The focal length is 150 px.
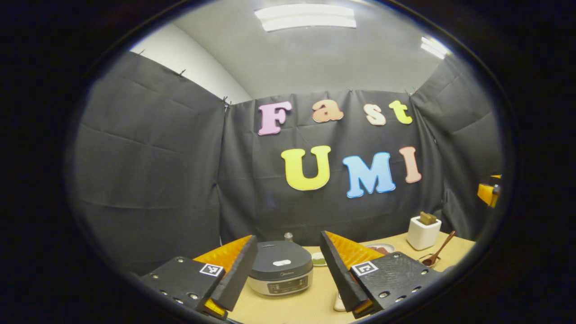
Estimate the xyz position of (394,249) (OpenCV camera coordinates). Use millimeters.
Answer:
(527, 483, 444)

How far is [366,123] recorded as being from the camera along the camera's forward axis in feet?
3.25

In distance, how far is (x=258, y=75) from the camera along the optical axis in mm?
2337

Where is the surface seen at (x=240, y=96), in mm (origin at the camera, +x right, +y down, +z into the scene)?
(-1022, -1600, 2588)

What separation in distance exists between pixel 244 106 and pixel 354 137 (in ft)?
3.51

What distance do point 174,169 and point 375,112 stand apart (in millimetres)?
1596

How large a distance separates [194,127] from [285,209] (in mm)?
986

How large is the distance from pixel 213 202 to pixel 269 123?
0.85 m

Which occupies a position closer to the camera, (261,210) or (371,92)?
(261,210)

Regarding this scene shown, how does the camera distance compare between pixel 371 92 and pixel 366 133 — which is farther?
pixel 371 92

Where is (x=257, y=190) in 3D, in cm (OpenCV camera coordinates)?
(-22.8, 21.5, 100.1)

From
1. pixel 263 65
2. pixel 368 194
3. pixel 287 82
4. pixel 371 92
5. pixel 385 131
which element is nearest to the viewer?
pixel 368 194

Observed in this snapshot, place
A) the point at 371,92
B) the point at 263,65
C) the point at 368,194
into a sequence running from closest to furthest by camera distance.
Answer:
the point at 368,194, the point at 371,92, the point at 263,65

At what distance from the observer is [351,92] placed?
1120 millimetres

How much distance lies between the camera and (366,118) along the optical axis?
1.00 metres

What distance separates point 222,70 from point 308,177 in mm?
2579

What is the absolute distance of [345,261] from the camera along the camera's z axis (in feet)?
0.26

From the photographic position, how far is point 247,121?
3.969ft

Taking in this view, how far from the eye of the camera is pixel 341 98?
111.0 centimetres

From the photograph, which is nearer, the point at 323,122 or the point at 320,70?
the point at 323,122

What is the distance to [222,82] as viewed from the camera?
1.91m

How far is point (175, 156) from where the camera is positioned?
731 mm

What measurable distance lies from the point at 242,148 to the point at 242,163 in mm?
150
